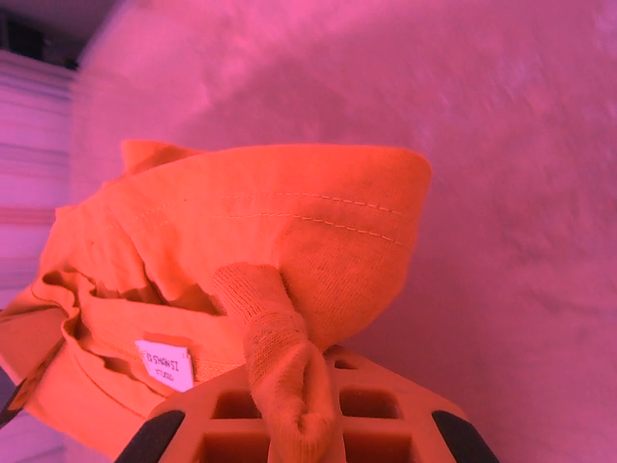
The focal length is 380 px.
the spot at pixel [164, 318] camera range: 141 mm.
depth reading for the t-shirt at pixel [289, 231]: 102 mm.
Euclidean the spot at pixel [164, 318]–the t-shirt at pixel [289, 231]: 70 mm.
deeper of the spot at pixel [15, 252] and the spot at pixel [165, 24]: The spot at pixel [15, 252].
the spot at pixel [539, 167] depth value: 139 mm.
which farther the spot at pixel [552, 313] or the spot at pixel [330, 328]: The spot at pixel [552, 313].
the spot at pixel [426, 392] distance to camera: 69 mm.
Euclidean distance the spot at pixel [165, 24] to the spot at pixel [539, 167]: 381 mm.
